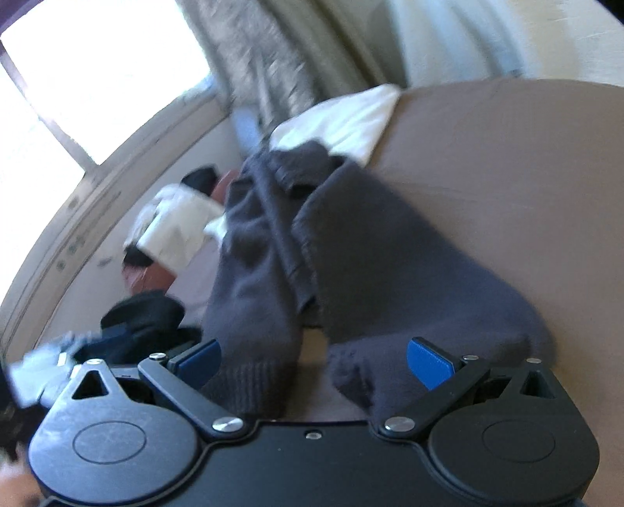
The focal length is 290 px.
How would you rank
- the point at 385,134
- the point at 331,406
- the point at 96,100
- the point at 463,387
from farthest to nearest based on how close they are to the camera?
1. the point at 96,100
2. the point at 385,134
3. the point at 331,406
4. the point at 463,387

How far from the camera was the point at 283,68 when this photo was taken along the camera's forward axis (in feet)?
2.908

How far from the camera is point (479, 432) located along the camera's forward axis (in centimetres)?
4.7

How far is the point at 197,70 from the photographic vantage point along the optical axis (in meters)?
0.858

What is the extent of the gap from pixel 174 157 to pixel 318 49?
668 mm

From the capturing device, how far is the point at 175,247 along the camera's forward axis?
1.883 ft

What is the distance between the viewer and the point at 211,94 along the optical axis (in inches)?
35.05

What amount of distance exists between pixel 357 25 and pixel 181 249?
1088mm

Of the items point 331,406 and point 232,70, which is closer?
point 331,406

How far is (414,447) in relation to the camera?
47 millimetres

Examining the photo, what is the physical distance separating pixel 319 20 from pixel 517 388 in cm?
127.2

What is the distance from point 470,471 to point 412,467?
0.011 metres

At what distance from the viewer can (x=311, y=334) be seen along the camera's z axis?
0.915 ft

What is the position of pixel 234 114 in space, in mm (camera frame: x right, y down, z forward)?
(-277, -553, 911)

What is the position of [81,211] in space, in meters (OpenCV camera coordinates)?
(-0.818, -0.201, 0.768)

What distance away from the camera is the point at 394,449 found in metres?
0.047

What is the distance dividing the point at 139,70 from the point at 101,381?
1.214 metres

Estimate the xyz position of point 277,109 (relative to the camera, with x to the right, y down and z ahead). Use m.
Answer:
(-0.130, -0.587, 0.952)

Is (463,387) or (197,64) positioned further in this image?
(197,64)

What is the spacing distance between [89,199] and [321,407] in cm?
103.4

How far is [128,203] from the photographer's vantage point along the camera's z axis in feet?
2.758

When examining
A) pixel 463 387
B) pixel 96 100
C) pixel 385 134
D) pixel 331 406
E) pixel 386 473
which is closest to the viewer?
pixel 386 473

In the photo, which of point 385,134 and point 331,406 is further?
point 385,134
